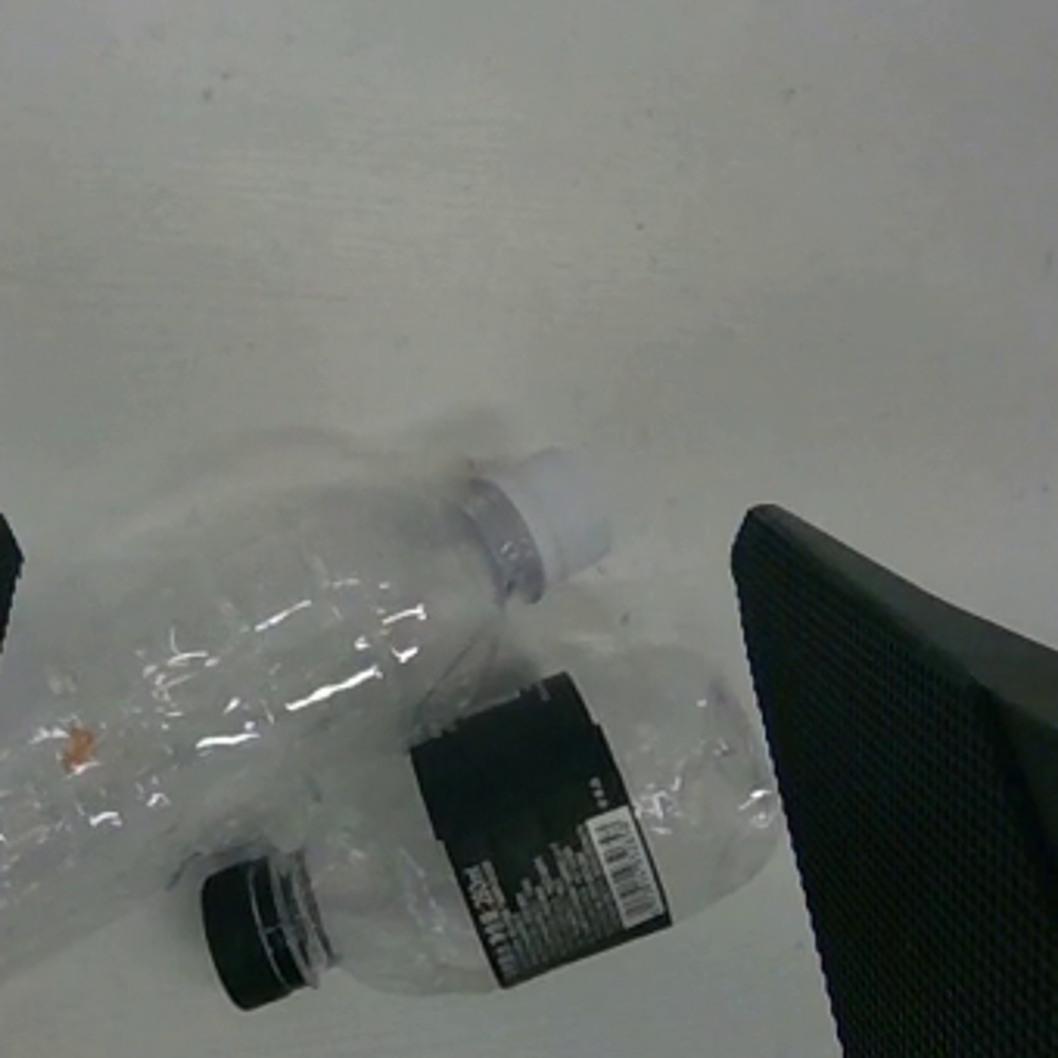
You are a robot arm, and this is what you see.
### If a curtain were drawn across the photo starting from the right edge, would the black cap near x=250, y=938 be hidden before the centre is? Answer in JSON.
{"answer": "no"}

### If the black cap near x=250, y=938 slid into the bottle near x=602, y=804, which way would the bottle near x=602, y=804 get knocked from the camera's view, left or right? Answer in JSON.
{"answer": "right"}

